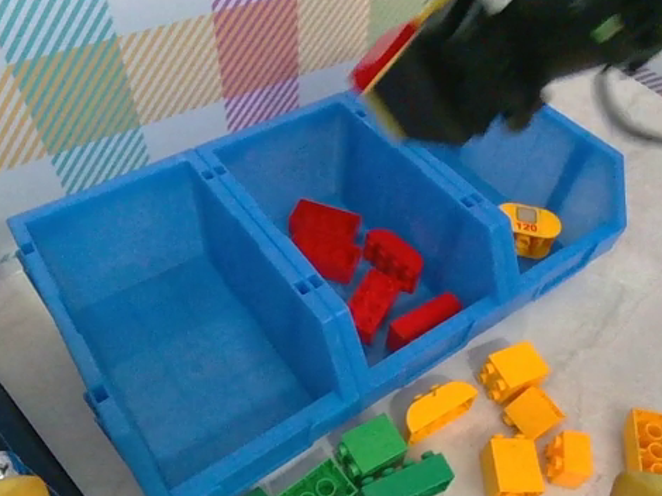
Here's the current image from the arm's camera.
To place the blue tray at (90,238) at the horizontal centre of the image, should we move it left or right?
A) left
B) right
B
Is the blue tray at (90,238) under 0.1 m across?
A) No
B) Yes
A
